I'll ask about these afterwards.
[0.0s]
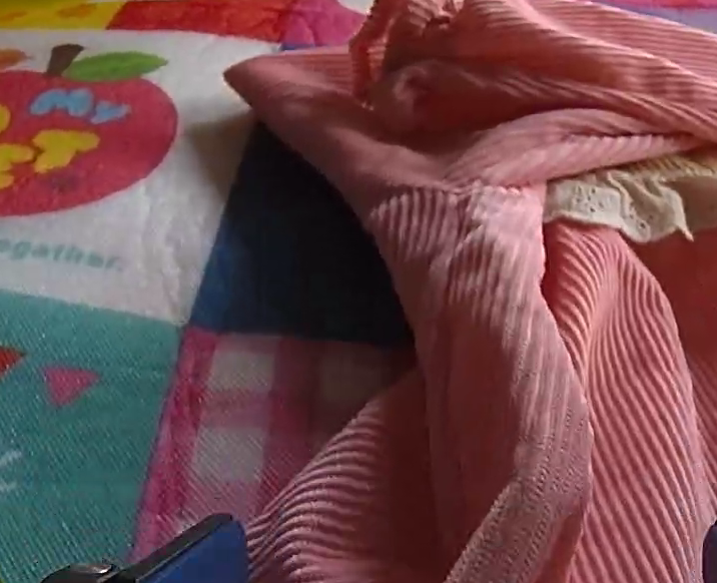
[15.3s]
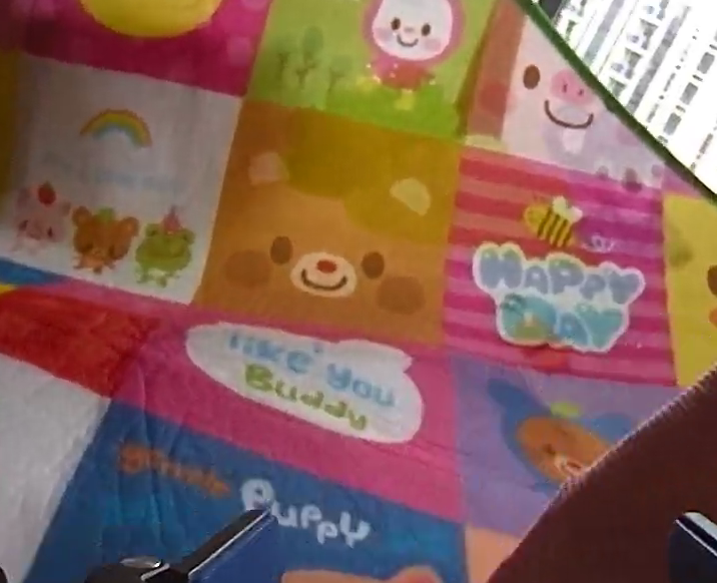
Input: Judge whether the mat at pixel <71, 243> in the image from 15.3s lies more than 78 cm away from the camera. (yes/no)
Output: No.
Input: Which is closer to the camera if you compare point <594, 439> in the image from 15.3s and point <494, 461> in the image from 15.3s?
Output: point <494, 461> in the image from 15.3s
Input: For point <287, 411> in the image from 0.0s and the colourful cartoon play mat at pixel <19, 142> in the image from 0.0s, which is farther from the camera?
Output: colourful cartoon play mat at pixel <19, 142> in the image from 0.0s
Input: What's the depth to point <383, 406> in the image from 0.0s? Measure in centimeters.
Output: 19.0
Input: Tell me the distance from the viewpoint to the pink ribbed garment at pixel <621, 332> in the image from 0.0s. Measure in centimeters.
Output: 21.4
